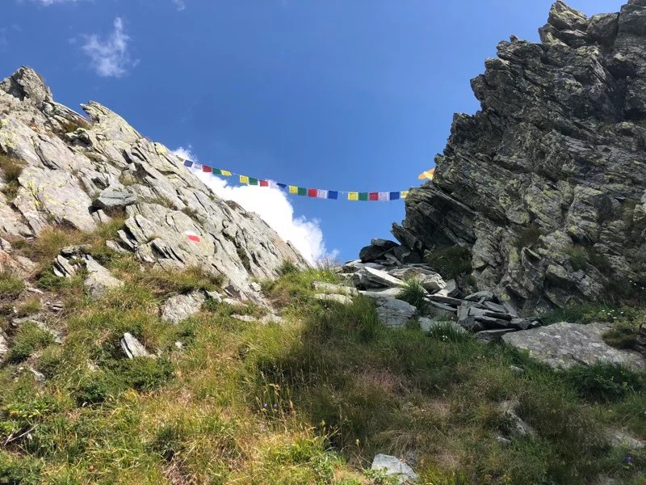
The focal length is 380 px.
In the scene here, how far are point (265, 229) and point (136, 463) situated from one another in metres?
14.9

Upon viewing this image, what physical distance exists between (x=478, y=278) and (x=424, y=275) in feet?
7.51

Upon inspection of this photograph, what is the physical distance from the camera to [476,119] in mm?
20859

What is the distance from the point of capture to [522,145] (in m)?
18.1

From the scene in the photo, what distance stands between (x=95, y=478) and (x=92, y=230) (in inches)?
316

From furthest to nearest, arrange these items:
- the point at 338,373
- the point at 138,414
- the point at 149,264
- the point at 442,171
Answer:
1. the point at 442,171
2. the point at 149,264
3. the point at 338,373
4. the point at 138,414

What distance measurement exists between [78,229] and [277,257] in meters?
7.30

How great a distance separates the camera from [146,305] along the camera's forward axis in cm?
820

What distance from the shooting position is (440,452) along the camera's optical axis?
504cm

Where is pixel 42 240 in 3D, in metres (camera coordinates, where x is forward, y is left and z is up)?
(9.26, 6.75, 0.05)

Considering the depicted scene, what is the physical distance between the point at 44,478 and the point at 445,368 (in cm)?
618

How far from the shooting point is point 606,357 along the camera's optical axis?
8742 millimetres

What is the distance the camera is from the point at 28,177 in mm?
11305

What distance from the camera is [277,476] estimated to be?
4367 mm

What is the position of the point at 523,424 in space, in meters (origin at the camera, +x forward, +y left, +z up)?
(5.77, -3.01, -2.73)

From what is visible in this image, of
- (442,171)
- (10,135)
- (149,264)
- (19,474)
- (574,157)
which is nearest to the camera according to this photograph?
(19,474)

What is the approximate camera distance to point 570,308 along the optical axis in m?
11.7

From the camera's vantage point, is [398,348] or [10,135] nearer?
[398,348]

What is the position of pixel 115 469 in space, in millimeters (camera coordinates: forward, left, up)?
(4418, 2379, -2601)

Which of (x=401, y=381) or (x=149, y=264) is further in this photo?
(x=149, y=264)

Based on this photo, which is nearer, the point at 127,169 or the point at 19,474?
the point at 19,474

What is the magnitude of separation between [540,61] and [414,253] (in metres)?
11.7

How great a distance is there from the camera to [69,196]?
11.6 m
